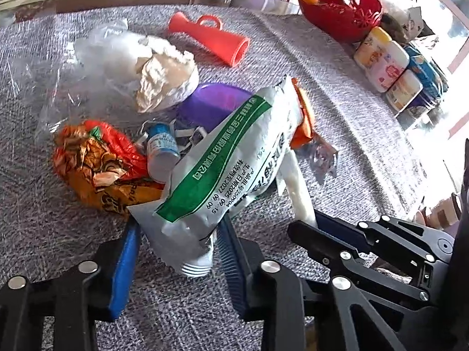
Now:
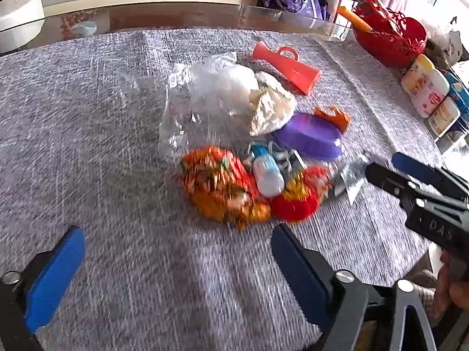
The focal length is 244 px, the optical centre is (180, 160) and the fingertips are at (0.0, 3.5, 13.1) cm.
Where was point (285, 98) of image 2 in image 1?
[180, 64]
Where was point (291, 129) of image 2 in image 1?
[197, 102]
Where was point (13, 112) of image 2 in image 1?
out of view
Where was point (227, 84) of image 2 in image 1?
[111, 54]
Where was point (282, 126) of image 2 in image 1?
[183, 98]
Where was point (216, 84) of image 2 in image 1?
[101, 57]
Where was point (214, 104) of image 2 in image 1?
[100, 80]
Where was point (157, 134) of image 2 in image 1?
[38, 120]
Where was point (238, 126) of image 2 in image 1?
[129, 104]
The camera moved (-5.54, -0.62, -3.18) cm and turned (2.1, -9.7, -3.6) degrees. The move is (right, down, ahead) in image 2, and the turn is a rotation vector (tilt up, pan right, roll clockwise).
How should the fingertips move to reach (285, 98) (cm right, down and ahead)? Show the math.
Match in image 1: (180, 64)
Lens distortion: too large to triangulate
Depth by eye ≈ 18.0 cm
Right of the camera ≈ 8.5 cm
Down from the camera ≈ -5.0 cm
Offset = (right, down, depth) − fingertips = (8.5, -5.0, 18.0) − (0.0, 3.5, 13.1) = (8.5, -8.5, 4.9) cm
Between the fingers? no
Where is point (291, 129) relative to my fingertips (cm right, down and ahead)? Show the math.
Match in image 1: (197, 102)
Lens distortion: too large to triangulate
Depth by eye ≈ 19.9 cm
Right of the camera ≈ 9.8 cm
Down from the camera ≈ -2.7 cm
Offset = (right, down, depth) − fingertips = (9.8, -2.7, 19.9) − (0.0, 3.5, 13.1) = (9.8, -6.2, 6.8) cm
Between the fingers? no
